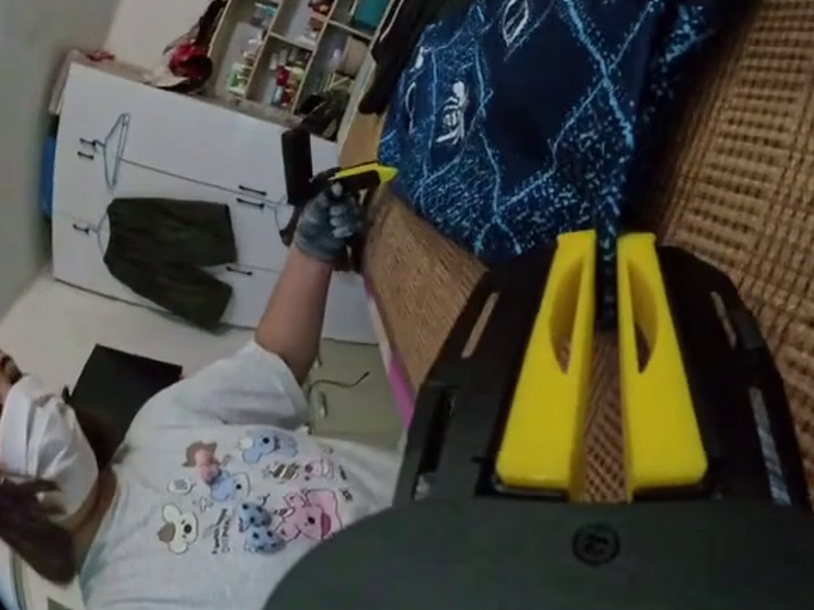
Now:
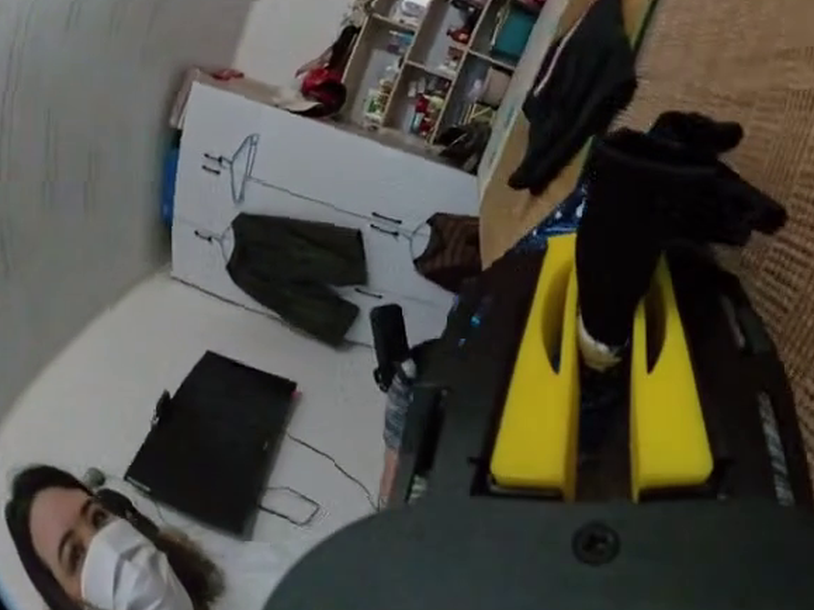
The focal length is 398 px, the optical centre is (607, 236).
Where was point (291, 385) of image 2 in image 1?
[177, 370]
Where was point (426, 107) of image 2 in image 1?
[287, 79]
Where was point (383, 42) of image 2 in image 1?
[247, 16]
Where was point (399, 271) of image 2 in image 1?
[266, 245]
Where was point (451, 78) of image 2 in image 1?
[312, 48]
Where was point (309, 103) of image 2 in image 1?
[177, 79]
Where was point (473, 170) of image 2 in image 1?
[332, 137]
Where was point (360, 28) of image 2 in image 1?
[227, 2]
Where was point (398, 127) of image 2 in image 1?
[260, 99]
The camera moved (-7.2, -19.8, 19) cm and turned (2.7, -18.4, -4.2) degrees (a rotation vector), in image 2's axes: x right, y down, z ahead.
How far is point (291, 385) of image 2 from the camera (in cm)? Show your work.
Match in image 1: (177, 370)
Lens distortion: too large to triangulate
Depth ≈ 172.6 cm
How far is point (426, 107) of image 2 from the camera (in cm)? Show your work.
Match in image 1: (287, 79)
Lens distortion: too large to triangulate
Depth ≈ 260.3 cm
